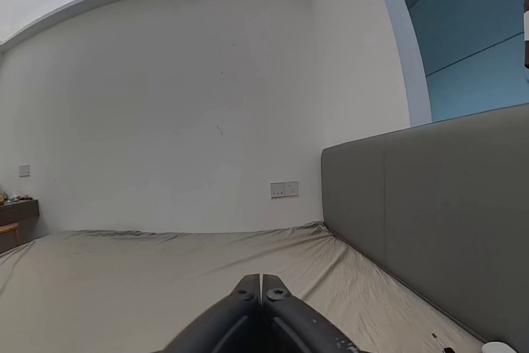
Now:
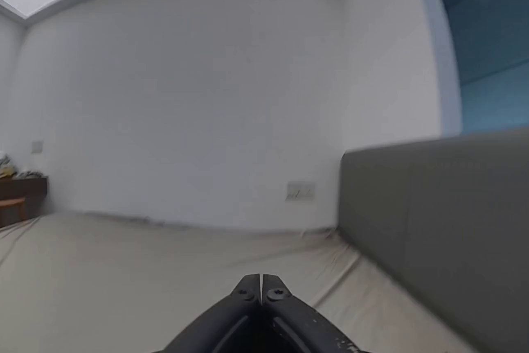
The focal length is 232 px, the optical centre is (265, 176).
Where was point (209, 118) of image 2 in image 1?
[189, 128]
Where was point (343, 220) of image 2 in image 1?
[326, 214]
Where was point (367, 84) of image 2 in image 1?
[339, 81]
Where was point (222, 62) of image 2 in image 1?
[197, 72]
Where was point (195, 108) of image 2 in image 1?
[174, 119]
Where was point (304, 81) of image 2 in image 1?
[278, 83]
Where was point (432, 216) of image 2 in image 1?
[407, 205]
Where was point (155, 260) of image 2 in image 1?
[150, 271]
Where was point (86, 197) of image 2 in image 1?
[77, 216]
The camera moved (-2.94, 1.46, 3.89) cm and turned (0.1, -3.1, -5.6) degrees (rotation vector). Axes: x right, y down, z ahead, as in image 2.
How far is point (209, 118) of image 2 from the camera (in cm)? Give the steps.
In image 1: (189, 128)
Lens distortion: small
Corrected for the turn = (189, 128) rotated by (-0.1, 3.1, 5.6) degrees = (208, 123)
Disparity in y = 123 - 118 = 5 px, too small to triangulate
Depth by eye ~ 139.7 cm
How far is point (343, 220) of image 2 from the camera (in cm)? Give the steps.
In image 1: (326, 214)
Lens distortion: small
Corrected for the turn = (326, 214) rotated by (-0.1, 3.1, 5.6) degrees = (336, 221)
Disparity in x = 336 - 343 = -7 px, too small to triangulate
Depth by eye ~ 129.4 cm
